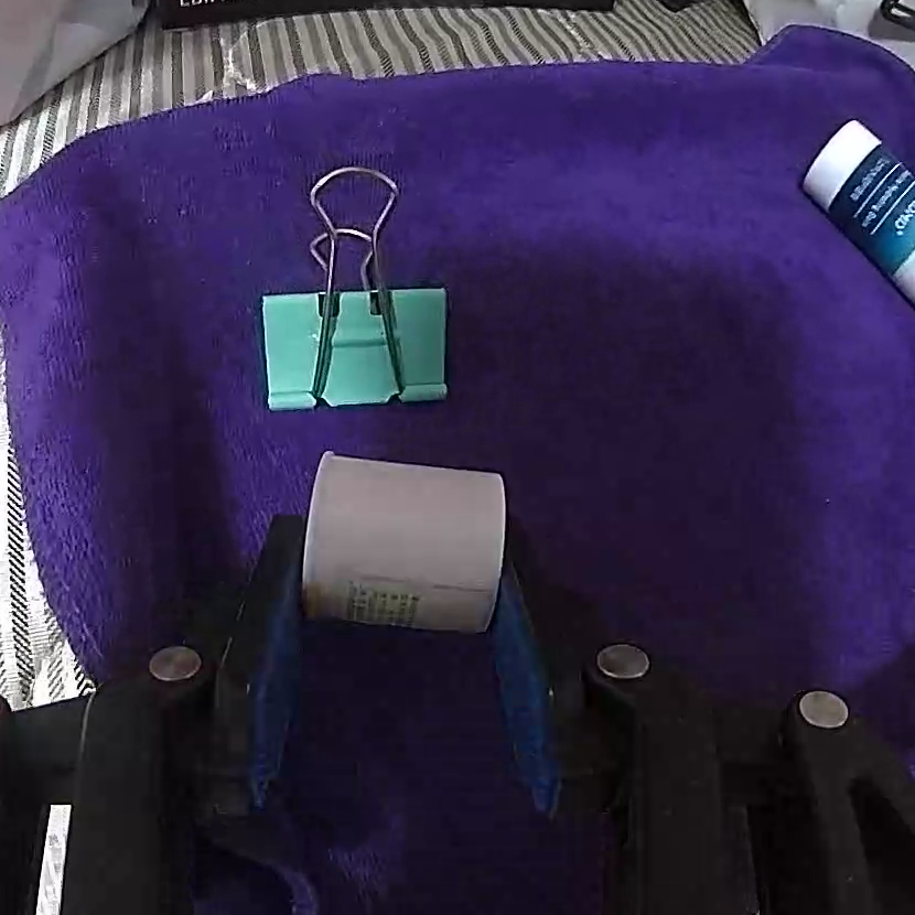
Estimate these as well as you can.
I'm curious, is the grey-white cylinder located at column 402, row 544 wider than 8 cm? (yes/no)
No
Is the teal binder clip positioned on the right or on the left of the purple towel located at column 727, row 434, as seen in the image?
Left
The grey-white cylinder is fixed. To meet it, should the purple towel located at column 727, row 434 go farther from the camera or closer to the camera? Reply with one of those two words.
Closer
For the grey-white cylinder to end up at the purple towel located at column 727, row 434, does it shift right or left?
Right
To be placed on the grey-white cylinder, does the teal binder clip have to go down or up in the frame?
Down
If the teal binder clip were pushed to the grey-white cylinder, would it move closer to the viewer or farther from the viewer?
Closer
